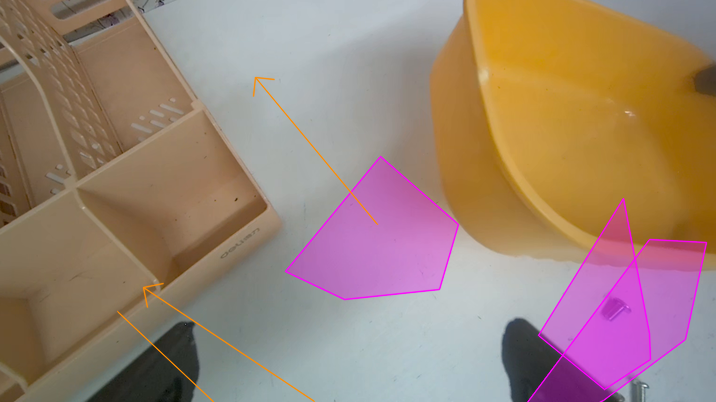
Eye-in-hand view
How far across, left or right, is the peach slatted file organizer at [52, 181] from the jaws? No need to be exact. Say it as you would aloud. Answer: Left two hundred seventy millimetres.
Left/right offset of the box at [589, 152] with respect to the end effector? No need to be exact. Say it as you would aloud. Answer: Right two hundred seven millimetres.
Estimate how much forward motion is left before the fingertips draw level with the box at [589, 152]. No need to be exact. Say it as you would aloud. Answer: One hundred eighty-five millimetres.
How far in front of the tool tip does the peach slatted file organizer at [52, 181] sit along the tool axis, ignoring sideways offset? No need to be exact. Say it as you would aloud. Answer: One hundred eighty-one millimetres.
